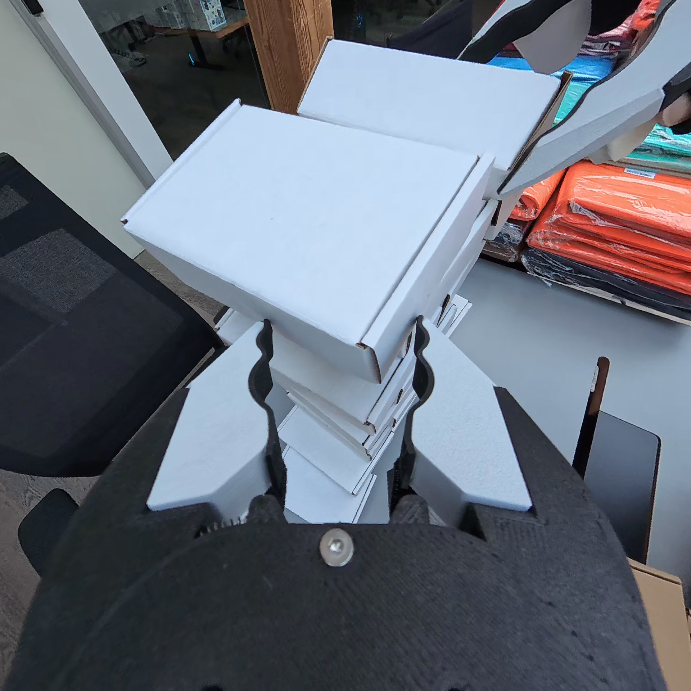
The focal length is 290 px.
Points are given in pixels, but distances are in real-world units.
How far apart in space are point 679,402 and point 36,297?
1.19 meters

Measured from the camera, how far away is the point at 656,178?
54.1 cm

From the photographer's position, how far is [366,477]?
1.409ft

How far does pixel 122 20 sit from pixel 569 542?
2.46 m

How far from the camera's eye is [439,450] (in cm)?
7.1

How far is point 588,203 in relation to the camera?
518 mm

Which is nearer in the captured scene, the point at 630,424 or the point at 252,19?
the point at 630,424

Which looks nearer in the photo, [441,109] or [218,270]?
[218,270]

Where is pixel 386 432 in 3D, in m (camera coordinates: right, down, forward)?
(0.052, 0.111, 0.369)

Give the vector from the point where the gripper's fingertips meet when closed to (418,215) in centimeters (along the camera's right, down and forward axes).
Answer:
(3.1, -4.0, -3.1)

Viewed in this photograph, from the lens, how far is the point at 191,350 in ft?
2.65

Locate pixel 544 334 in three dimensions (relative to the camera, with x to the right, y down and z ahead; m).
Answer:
(0.422, -0.024, 0.615)

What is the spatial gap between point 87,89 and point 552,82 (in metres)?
2.15

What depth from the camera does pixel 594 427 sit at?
0.52 m

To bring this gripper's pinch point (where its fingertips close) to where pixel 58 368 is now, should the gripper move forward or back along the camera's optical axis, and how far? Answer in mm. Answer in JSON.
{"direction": "forward", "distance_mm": 430}

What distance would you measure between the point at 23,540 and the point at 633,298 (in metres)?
1.27

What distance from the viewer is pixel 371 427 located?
0.647 feet

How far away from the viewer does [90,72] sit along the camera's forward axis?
1376mm

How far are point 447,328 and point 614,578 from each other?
0.986ft

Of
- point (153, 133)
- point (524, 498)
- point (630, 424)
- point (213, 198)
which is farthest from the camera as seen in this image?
point (153, 133)

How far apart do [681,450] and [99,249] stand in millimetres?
1135

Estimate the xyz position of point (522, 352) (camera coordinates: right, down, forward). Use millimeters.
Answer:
(367, 15, 600)

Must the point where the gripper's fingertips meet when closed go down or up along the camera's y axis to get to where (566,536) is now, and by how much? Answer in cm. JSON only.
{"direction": "down", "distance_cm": 5.0}

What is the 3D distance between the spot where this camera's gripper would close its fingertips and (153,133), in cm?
226.3

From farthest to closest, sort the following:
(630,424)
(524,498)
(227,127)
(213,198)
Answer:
(630,424) > (227,127) > (213,198) > (524,498)

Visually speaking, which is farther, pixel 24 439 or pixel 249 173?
pixel 24 439

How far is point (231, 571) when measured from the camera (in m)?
0.05
